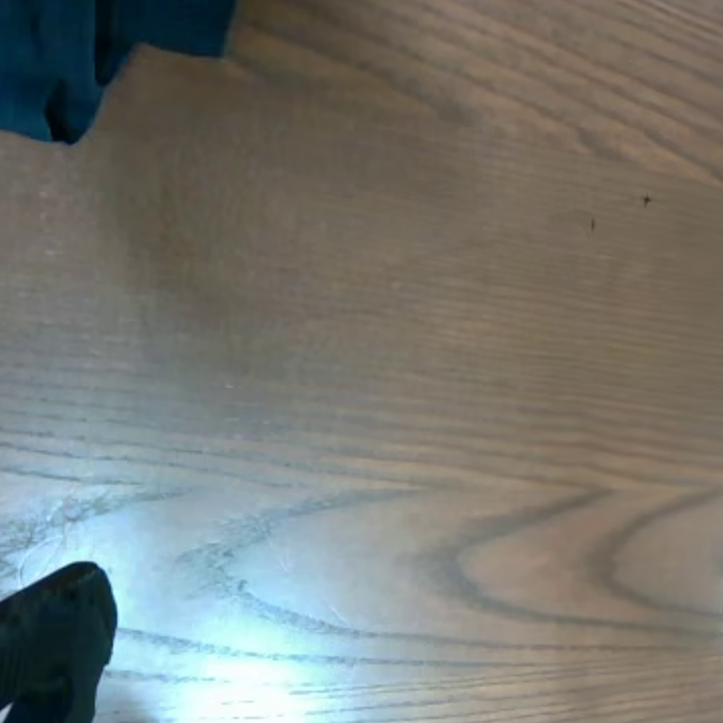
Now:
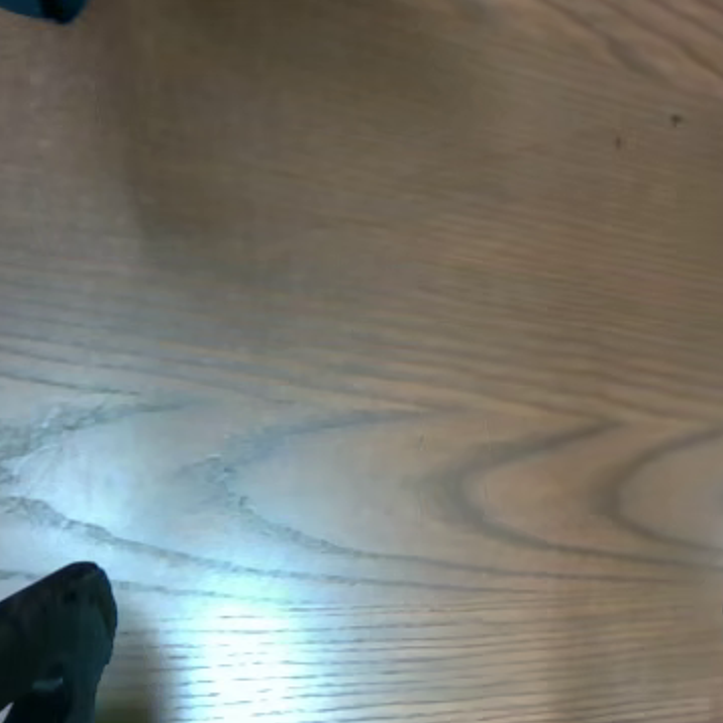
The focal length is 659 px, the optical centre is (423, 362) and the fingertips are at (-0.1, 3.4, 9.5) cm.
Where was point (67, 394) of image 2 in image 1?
[70, 487]
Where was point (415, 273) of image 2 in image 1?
[404, 356]
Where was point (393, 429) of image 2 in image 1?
[387, 508]
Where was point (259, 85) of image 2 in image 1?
[254, 189]
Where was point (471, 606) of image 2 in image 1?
[471, 682]
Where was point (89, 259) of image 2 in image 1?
[92, 357]
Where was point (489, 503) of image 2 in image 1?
[485, 577]
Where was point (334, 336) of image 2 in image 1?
[327, 419]
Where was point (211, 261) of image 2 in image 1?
[208, 353]
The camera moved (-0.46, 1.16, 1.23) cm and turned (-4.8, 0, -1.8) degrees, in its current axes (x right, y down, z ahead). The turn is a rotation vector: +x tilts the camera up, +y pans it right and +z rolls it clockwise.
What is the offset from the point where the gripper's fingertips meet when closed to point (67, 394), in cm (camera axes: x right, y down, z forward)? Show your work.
Same point in image 1: (70, 487)
Lens distortion: small
Corrected for the turn = (70, 487) rotated by (4.8, 0, 1.8) degrees = (71, 420)
Parallax in y = 420 - 394 = 26 px
Pixels from centre = 420 - 362 = 58 px
Depth = (focal length * move down - pixels from centre * move ahead) / parallax = (659 * 1.16 - 58 * 1.23) / 26 = (764.44 - 71.34) / 26 = 693.1 / 26 = 26.7 cm
Right of the camera = (x - centre x) * depth / focal length = (67 - 423) * 26.7 / 659 = -14.4 cm
Down from the camera = (y - centre y) * depth / focal length = (394 - 362) * 26.7 / 659 = 1.3 cm
From the fingertips = (right, down, depth) - fingertips = (-14.4, 1.3, 26.7) - (-0.1, 3.4, 9.5) = (-14.3, -2.1, 17.2) cm
Between the fingers? no
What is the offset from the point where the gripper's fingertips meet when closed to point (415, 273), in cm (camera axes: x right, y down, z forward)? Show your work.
Same point in image 1: (404, 356)
Lens distortion: small
Corrected for the turn = (404, 356) rotated by (4.8, 0, 1.8) degrees = (405, 300)
Parallax in y = 300 - 273 = 27 px
Pixels from centre = 300 - 362 = -62 px
Depth = (focal length * move down - pixels from centre * move ahead) / parallax = (659 * 1.16 - (-62) * 1.23) / 27 = (764.44 - (-76.26)) / 27 = 840.7 / 27 = 31.1 cm
Right of the camera = (x - centre x) * depth / focal length = (415 - 423) * 31.1 / 659 = -0.4 cm
Down from the camera = (y - centre y) * depth / focal length = (273 - 362) * 31.1 / 659 = -4.2 cm
From the fingertips = (right, down, depth) - fingertips = (-0.4, -4.2, 31.1) - (-0.1, 3.4, 9.5) = (-0.3, -7.6, 21.6) cm
Between the fingers? no
